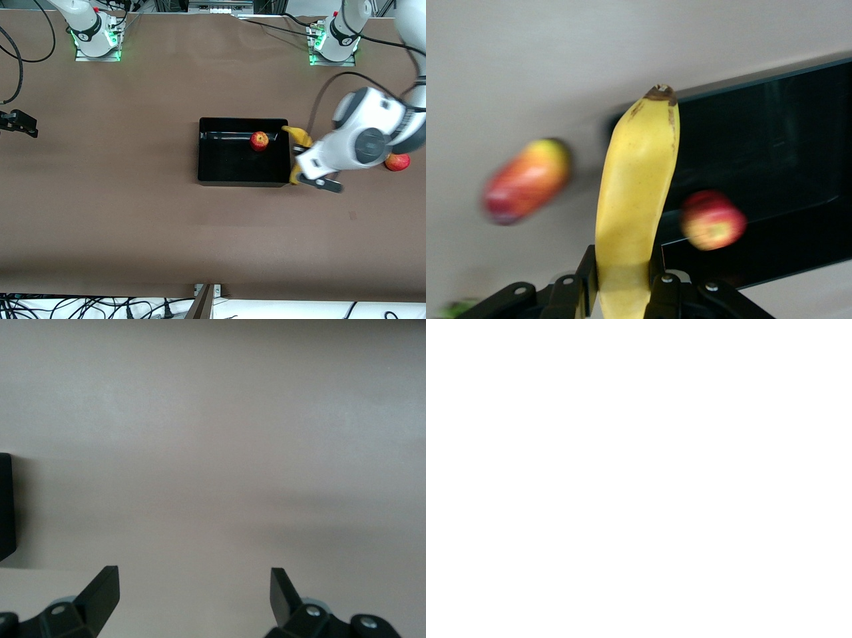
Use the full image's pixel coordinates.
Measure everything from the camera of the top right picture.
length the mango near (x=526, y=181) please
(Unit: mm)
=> 120 millimetres.
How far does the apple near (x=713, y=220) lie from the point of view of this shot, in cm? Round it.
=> Estimated at 31 centimetres.
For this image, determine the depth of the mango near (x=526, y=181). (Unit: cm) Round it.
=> I'd estimate 28 centimetres.
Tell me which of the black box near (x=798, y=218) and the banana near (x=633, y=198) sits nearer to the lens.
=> The banana, it seems.
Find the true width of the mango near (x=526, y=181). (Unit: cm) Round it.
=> My estimate is 6 centimetres.
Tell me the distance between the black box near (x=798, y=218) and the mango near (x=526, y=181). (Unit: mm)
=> roughly 381 millimetres
